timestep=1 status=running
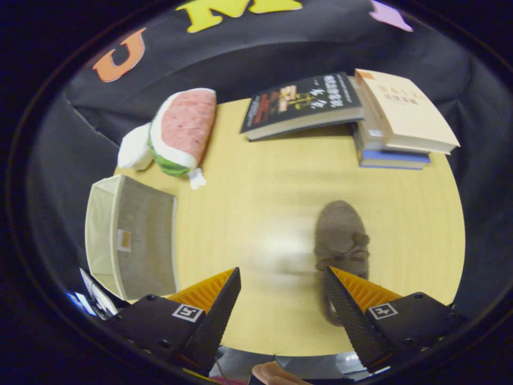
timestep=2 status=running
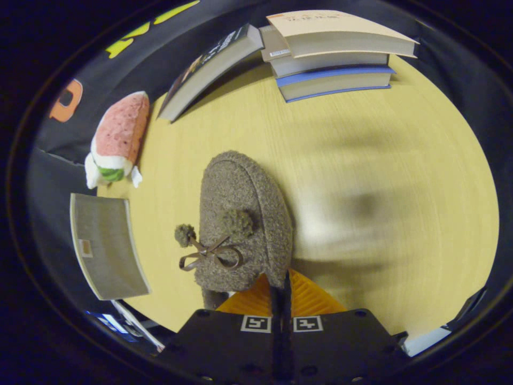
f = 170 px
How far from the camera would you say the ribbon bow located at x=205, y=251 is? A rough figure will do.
around 5 inches
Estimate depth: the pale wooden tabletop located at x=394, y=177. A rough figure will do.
around 5 inches
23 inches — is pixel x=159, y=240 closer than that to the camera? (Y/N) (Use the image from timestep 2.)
Y
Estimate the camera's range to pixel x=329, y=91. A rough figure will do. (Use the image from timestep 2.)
around 7 inches
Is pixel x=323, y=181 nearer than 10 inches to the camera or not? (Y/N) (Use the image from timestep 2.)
Y
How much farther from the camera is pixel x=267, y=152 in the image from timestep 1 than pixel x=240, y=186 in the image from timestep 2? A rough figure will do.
9 inches
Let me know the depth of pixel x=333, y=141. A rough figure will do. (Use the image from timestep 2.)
around 7 inches
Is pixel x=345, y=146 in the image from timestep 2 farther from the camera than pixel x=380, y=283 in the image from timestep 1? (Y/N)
N
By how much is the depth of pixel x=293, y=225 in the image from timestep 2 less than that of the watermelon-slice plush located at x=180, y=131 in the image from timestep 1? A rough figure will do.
6 inches
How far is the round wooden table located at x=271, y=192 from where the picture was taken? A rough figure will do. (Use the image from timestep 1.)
around 13 inches
